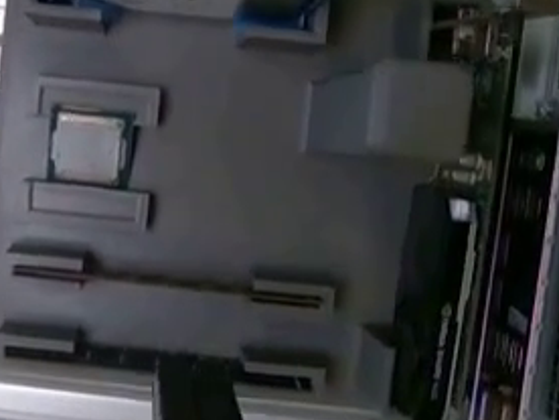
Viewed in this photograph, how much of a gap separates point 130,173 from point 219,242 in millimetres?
51

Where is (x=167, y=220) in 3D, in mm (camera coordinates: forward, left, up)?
(361, 51, -5)

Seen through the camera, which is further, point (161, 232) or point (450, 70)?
point (161, 232)

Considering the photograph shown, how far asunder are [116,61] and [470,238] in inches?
6.51

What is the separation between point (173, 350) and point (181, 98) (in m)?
0.114

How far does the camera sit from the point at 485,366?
378mm

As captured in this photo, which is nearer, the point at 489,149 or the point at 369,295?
the point at 489,149

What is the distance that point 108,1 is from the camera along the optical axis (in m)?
0.324

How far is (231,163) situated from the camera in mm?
363

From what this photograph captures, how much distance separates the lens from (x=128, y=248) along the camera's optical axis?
35.9 cm

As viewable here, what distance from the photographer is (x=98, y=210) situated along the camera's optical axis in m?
0.350

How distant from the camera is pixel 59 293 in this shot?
1.163 ft

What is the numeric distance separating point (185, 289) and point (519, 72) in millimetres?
181

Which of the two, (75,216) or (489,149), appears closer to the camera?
(489,149)

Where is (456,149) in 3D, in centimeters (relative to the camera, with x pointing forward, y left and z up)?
(24.0, -4.9, 1.8)

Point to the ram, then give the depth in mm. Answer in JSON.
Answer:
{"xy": [167, 289], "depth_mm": 361}

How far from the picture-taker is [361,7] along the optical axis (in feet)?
1.211

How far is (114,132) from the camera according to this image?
0.346 m
